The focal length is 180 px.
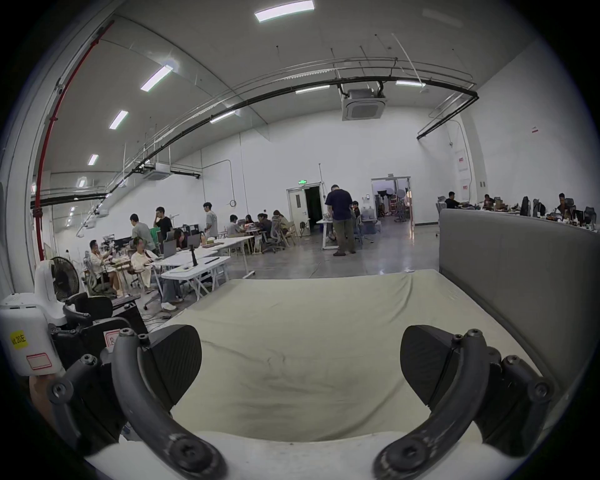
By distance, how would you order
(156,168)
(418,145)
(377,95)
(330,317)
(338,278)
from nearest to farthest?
(330,317) < (338,278) < (377,95) < (156,168) < (418,145)

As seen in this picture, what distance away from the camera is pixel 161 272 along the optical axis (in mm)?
2056

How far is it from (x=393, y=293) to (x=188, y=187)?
417.43 inches

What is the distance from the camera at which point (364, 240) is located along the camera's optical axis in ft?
16.96

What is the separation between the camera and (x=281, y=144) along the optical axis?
274.43 inches

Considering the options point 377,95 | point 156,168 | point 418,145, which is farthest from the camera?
point 418,145

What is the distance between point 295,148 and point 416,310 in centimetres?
747.6

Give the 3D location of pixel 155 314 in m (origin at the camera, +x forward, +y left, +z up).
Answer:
(1.834, 2.068, -1.062)

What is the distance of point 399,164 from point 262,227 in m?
5.84

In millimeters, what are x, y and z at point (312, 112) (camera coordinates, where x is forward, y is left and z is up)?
(6300, -531, 5465)

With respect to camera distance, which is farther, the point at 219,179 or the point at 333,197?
the point at 219,179

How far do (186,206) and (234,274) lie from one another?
775.5cm

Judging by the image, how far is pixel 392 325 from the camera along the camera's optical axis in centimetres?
73.9

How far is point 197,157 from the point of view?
7997 mm

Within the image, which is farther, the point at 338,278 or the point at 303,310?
the point at 338,278

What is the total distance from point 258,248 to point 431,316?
4.96m

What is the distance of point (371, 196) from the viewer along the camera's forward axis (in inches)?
259.08

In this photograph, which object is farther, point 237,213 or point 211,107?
point 237,213

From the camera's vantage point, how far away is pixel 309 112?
6.31 metres

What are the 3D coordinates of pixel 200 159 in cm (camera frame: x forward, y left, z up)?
(796.2, 534.3, 431.7)

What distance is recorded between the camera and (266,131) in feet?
22.27

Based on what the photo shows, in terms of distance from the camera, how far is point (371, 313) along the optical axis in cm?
88.4

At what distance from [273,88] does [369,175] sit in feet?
15.59
